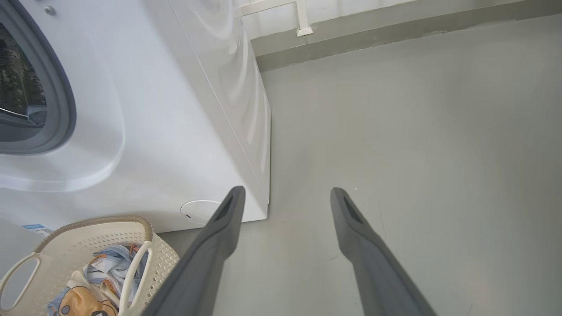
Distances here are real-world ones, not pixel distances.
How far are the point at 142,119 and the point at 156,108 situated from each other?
0.090 feet

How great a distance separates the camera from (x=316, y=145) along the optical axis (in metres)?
0.582

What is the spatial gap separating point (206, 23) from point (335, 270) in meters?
0.440

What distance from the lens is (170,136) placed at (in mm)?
276

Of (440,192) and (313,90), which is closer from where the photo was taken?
(440,192)

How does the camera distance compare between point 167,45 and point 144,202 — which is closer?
point 167,45

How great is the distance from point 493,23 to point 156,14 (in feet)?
3.800

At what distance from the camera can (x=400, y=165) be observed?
47.8cm

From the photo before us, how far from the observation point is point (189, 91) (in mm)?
235

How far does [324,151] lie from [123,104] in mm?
438

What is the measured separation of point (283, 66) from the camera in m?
0.910

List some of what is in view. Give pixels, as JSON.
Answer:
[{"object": "blue label", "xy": [32, 227]}]

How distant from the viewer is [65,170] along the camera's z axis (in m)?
0.327

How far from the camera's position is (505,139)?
0.453 m

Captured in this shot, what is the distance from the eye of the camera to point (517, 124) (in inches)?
18.40

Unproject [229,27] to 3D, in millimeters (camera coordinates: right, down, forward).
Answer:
(-93, -238, 391)

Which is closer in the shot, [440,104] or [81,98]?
[81,98]

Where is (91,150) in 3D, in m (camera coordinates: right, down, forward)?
(-0.269, -0.010, 0.298)
